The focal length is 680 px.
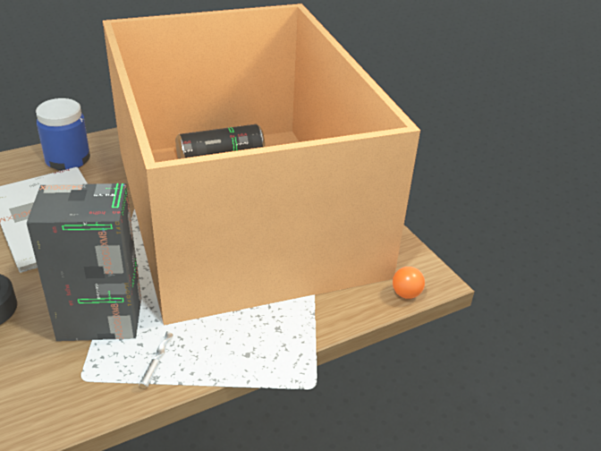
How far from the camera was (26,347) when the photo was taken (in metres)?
0.766

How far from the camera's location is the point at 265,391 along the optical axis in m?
1.523

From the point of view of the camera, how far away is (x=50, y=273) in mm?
711

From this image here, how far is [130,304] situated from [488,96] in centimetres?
227.4

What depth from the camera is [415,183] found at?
2210 millimetres

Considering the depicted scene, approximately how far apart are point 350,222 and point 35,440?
1.345 ft

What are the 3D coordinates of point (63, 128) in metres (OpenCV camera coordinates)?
(-0.352, -0.144, 1.004)

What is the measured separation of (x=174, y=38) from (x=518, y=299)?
3.926 feet

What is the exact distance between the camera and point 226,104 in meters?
1.097

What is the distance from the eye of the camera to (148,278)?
0.864 m

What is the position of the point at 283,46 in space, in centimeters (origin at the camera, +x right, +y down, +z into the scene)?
(-2.7, -28.1, 106.9)

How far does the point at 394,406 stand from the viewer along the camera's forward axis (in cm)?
150.8

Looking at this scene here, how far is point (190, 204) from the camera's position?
710 millimetres

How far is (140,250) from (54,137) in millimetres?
246

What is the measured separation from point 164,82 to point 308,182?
1.329ft

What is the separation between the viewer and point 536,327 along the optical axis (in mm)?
1721

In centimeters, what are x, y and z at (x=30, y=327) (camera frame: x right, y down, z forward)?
(-31.6, 12.0, 79.0)
